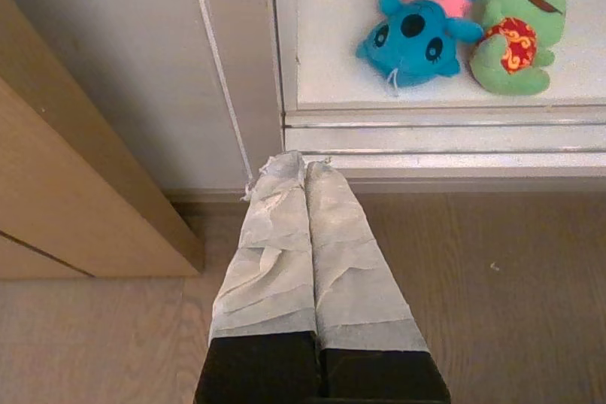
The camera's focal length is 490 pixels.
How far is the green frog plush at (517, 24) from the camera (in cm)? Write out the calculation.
True size ~ 12.3 cm
Edge pixels: (479, 19), (562, 30)
Size in the image = sqrt((562 - 479)**2 + (30 - 19)**2) = 84 px
Distance = focal length * true size / size in the image = 490 * 12.3 / 84 = 71.8 cm
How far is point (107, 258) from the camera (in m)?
0.612
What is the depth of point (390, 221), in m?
0.753
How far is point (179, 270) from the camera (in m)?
0.692
